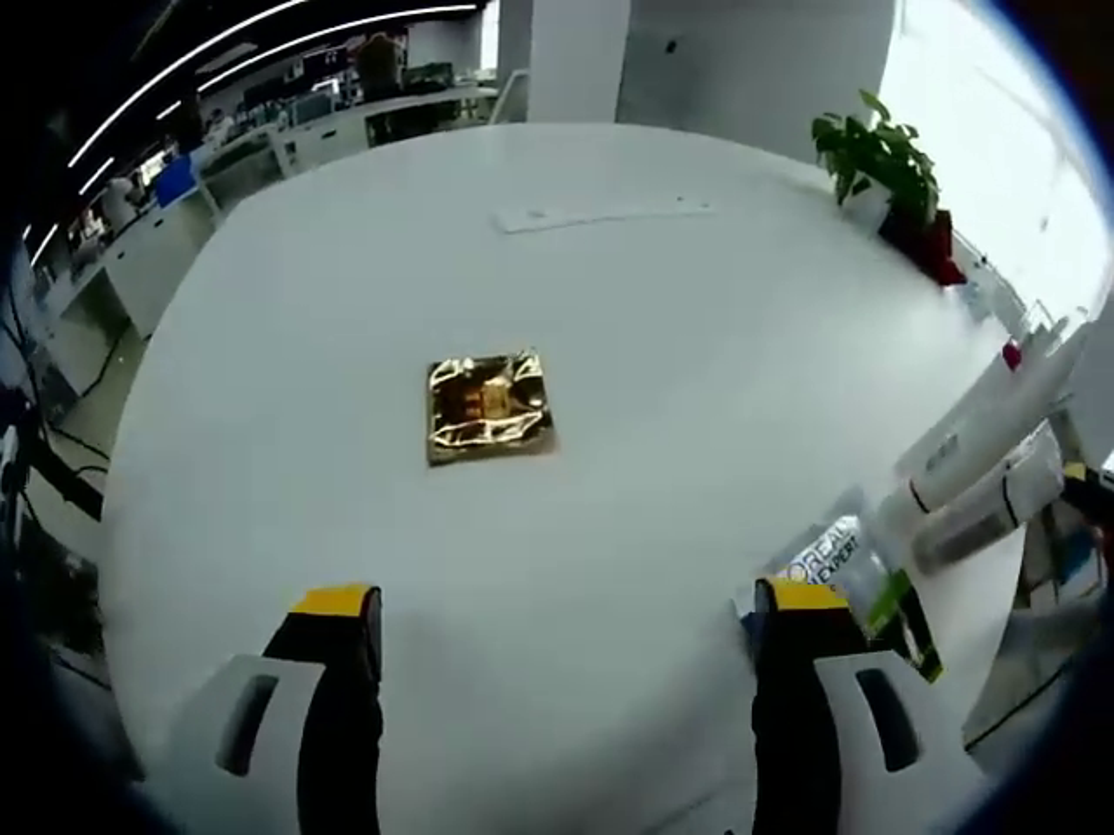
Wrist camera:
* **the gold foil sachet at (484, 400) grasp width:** 6.3 cm
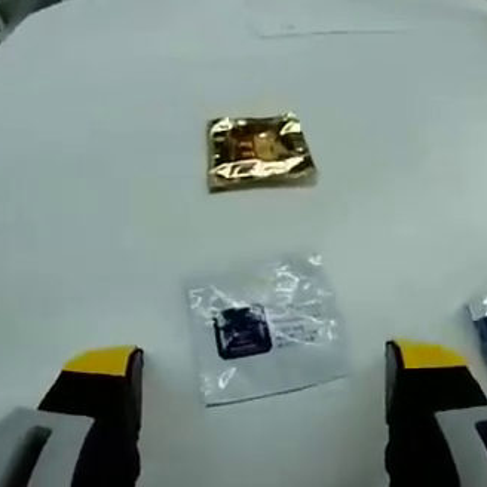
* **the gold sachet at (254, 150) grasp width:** 6.4 cm
